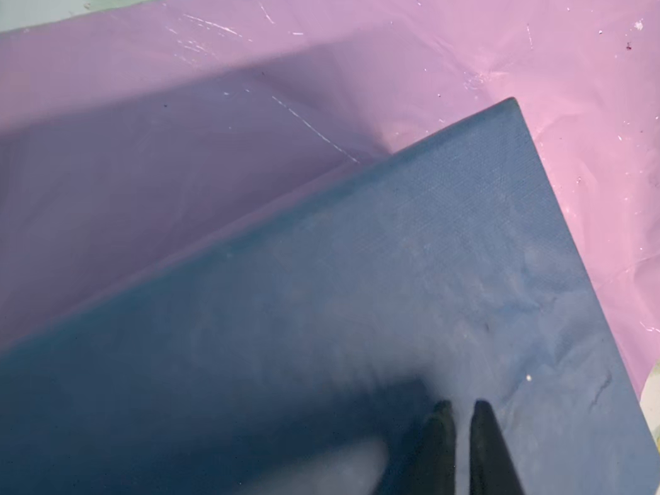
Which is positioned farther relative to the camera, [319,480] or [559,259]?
[559,259]

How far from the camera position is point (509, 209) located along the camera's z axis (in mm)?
112

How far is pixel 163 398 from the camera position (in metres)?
0.082

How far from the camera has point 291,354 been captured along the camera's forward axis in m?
0.089

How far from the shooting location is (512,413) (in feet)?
0.353

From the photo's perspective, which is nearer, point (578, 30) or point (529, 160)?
point (529, 160)

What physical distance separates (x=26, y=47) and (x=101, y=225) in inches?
1.98

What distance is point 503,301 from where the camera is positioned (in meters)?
0.109

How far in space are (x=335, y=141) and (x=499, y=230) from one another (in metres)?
0.085

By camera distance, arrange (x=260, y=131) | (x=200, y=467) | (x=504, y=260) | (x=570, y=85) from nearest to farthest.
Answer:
(x=200, y=467), (x=504, y=260), (x=260, y=131), (x=570, y=85)

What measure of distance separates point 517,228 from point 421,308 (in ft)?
0.127

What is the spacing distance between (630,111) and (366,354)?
0.726 feet

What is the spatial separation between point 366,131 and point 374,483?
0.405 feet

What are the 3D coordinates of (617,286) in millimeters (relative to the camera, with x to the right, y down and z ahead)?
(161, 24, 212)

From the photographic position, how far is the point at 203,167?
15.7cm

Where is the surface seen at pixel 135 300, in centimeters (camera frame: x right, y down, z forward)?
(-2.9, 0.7, 8.2)

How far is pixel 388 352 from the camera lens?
96 millimetres

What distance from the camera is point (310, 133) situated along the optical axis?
0.170m

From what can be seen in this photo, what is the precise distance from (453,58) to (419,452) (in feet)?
0.571

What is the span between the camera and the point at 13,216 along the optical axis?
0.465 feet

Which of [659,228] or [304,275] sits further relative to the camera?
[659,228]

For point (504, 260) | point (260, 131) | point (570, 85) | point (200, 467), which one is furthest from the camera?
point (570, 85)

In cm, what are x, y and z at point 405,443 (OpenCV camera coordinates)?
(1.7, 3.9, 9.6)
